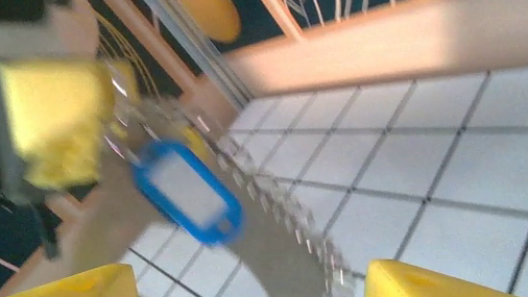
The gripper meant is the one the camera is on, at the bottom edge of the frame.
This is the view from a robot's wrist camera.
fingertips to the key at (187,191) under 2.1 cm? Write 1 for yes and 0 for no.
0
